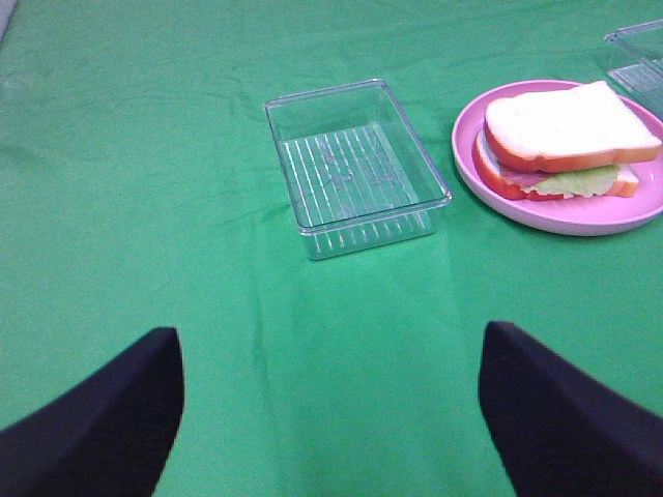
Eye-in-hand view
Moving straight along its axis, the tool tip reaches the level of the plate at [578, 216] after 33.3 cm.
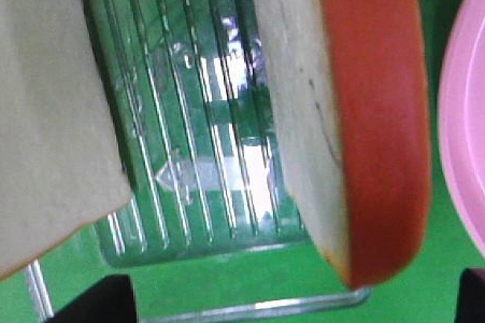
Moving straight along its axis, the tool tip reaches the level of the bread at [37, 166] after 7.1 cm.
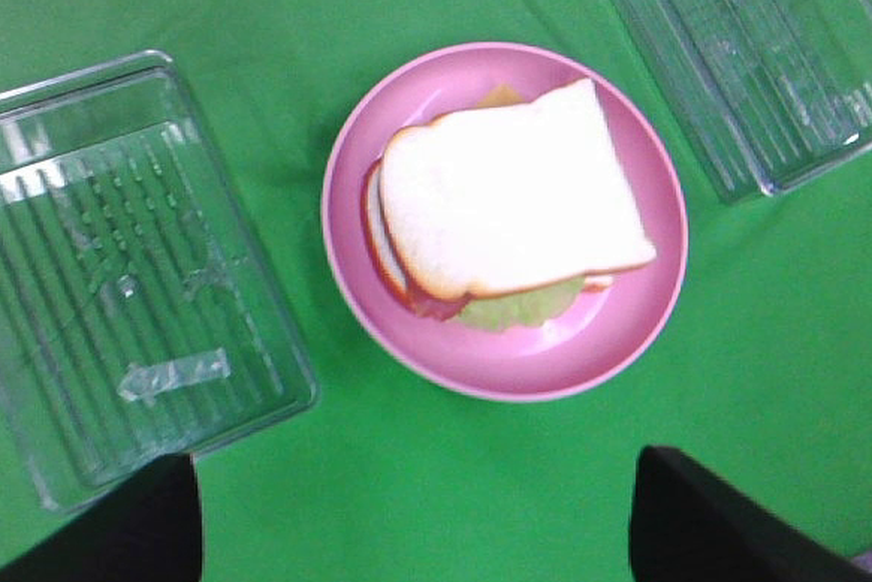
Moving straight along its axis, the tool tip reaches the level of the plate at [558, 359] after 28.0 cm.
